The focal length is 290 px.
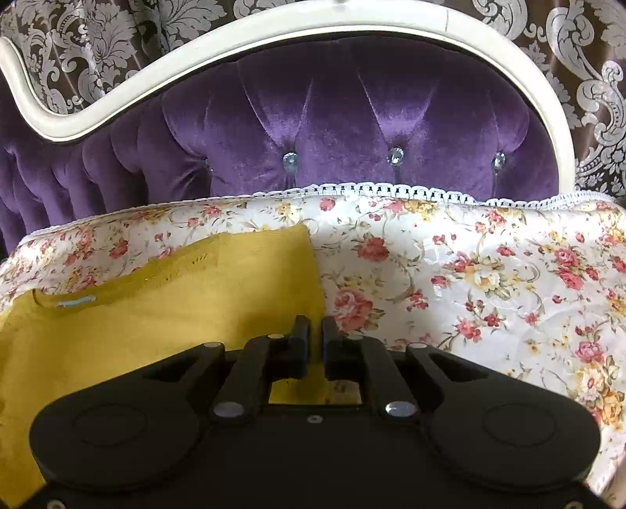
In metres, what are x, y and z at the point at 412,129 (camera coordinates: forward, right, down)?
(0.218, 0.081, -0.105)

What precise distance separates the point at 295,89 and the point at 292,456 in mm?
247

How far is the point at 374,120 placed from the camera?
22.0 centimetres

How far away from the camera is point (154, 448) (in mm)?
39

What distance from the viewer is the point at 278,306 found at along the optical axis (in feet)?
0.545

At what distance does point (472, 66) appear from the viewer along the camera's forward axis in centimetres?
18.8

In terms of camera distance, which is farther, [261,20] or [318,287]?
[261,20]

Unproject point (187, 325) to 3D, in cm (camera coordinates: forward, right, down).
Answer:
(16.5, -7.9, 4.3)

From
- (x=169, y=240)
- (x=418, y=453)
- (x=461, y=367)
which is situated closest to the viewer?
(x=418, y=453)

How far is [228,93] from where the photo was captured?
22.9cm

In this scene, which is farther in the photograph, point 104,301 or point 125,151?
point 125,151

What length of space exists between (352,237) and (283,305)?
7.4 centimetres

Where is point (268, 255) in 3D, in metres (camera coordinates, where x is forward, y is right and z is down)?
(0.198, -0.032, 0.000)

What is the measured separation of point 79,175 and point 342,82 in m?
0.388

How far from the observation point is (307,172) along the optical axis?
0.254 meters

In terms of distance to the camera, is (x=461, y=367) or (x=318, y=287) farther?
(x=318, y=287)

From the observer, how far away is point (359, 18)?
0.191 metres

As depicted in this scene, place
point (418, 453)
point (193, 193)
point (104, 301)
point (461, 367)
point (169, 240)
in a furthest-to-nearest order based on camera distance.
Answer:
point (193, 193), point (169, 240), point (104, 301), point (461, 367), point (418, 453)

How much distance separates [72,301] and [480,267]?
13.65 inches

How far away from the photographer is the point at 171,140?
258 mm

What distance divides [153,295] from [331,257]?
132mm

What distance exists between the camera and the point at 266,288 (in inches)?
6.99

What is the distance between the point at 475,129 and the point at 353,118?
107mm
